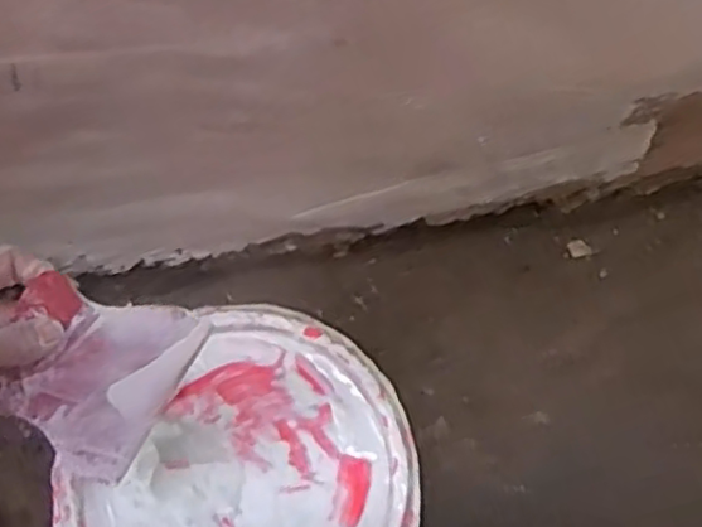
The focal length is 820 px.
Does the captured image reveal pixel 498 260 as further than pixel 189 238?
Yes

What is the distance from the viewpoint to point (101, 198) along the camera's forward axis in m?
0.626

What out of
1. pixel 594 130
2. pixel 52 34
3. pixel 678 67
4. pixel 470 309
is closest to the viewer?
pixel 52 34

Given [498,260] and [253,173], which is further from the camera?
[498,260]

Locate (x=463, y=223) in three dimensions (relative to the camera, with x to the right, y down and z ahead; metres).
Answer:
(0.115, -0.041, 0.842)

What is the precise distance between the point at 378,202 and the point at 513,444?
263mm

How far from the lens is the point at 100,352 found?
51.3cm

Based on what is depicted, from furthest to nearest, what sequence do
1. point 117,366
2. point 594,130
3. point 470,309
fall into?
1. point 470,309
2. point 594,130
3. point 117,366

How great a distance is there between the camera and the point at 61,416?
521mm

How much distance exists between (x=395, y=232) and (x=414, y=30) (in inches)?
14.35

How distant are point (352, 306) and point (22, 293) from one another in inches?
14.87

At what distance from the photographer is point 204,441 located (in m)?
0.738

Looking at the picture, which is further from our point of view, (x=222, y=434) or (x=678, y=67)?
(x=222, y=434)

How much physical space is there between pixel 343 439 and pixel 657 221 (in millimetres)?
403

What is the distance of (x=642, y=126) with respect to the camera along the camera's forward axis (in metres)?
0.690

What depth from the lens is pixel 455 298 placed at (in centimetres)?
82.9

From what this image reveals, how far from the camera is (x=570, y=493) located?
30.24 inches

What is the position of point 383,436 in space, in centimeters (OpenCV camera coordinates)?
(3.0, 15.7, 74.6)

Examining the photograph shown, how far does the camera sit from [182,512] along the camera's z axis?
0.722 metres

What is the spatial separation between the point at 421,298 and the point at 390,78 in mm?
333

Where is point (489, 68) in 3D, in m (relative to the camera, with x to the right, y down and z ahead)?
(0.092, -0.129, 0.543)

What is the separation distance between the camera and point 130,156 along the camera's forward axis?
57.4 cm

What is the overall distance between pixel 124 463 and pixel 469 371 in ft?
1.226
